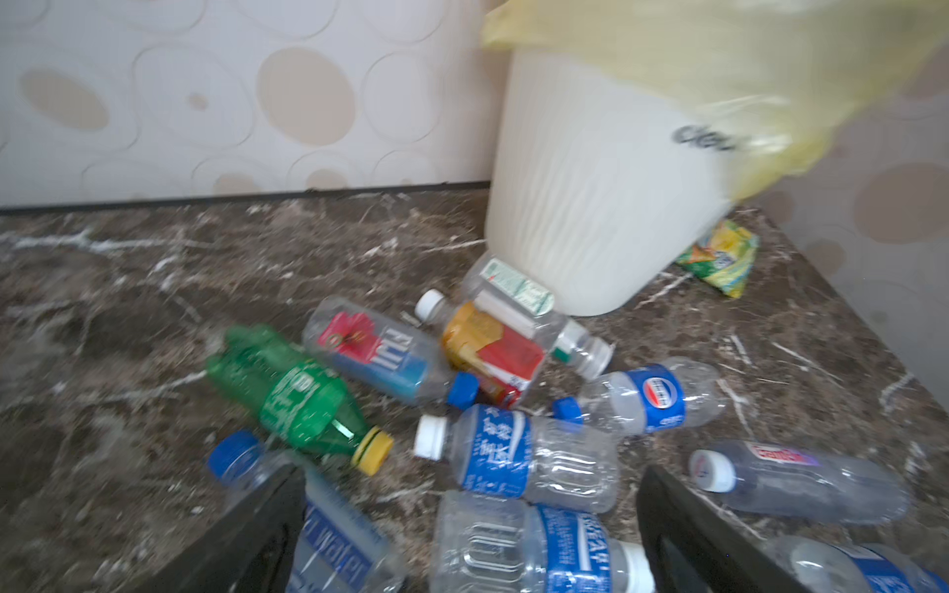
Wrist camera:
If you number the objects in this photo along a horizontal line so that the blue cap at (462, 392) gets a larger number than the green bottle at (294, 394), do you start counting from the left or right? -> left
To push the green bottle at (294, 394) off the farther of the photo's left and right edges, which side of it do I poke, left or right? -> left
